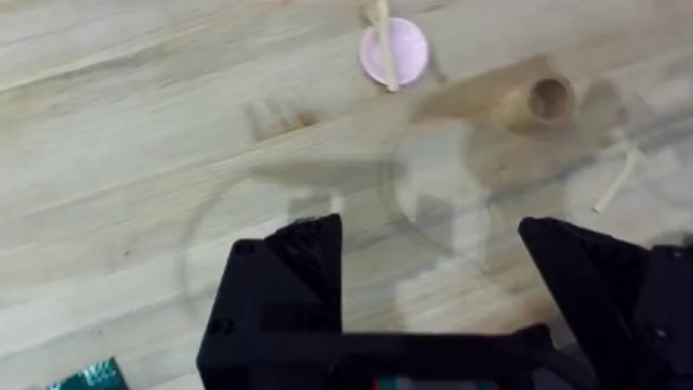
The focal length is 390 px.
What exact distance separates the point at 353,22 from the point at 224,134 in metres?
0.20

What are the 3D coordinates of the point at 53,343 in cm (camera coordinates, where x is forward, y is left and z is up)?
(44.1, 32.5, -16.2)

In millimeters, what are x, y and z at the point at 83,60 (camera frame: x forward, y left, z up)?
(443, 291, 156)

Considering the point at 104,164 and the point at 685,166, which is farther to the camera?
the point at 685,166

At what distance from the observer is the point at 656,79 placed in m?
0.50

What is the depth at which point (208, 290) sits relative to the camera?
0.46 meters

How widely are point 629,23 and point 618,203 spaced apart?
8.87 inches

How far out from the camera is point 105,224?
44.5 cm

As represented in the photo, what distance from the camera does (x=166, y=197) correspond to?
45.1 cm

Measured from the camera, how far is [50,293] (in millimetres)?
441

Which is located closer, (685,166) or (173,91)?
(173,91)

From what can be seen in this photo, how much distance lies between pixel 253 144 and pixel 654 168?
1.638 feet

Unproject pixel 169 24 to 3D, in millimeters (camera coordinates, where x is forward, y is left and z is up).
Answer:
(450, 198, 199)

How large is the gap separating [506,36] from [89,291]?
0.57 m

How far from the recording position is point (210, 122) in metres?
0.45

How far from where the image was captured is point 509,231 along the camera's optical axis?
48.4cm

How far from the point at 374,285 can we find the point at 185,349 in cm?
23.0

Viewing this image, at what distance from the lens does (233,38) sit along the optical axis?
1.494ft

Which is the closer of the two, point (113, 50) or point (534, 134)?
point (113, 50)

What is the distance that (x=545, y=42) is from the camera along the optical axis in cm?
48.5

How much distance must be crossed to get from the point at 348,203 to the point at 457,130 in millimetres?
159
